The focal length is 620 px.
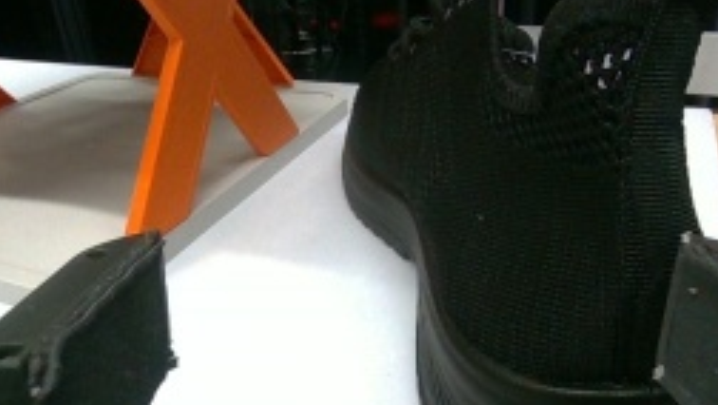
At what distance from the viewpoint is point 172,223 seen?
0.270 m

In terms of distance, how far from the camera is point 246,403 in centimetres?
19.1

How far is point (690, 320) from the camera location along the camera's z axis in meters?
0.089

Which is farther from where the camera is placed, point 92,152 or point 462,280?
point 92,152

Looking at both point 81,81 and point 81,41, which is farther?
point 81,41

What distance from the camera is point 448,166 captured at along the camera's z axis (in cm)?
19.3

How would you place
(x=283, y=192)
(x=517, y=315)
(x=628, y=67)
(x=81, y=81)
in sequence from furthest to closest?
(x=81, y=81)
(x=283, y=192)
(x=517, y=315)
(x=628, y=67)

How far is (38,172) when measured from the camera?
34.2 centimetres

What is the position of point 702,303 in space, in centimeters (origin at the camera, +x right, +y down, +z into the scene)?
(4.8, 1.4, 8.6)

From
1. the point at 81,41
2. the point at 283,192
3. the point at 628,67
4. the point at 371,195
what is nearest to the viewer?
the point at 628,67

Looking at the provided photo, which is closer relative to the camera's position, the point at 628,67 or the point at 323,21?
the point at 628,67

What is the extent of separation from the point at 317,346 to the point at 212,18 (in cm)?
15.3

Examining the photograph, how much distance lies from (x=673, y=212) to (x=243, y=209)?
8.66 inches

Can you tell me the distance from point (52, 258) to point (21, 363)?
21.8cm

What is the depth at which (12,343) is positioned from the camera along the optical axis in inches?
2.55

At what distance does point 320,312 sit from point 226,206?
0.323ft

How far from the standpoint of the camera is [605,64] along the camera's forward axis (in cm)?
12.6

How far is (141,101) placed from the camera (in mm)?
450

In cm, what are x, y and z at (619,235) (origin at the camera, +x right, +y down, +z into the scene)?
(5.4, 0.7, 12.8)

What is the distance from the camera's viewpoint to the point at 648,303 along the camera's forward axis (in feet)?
0.421

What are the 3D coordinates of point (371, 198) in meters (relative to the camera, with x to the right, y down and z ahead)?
(0.006, -0.002, 0.272)

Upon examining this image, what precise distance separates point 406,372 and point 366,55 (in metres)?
2.048

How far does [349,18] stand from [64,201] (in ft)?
6.423
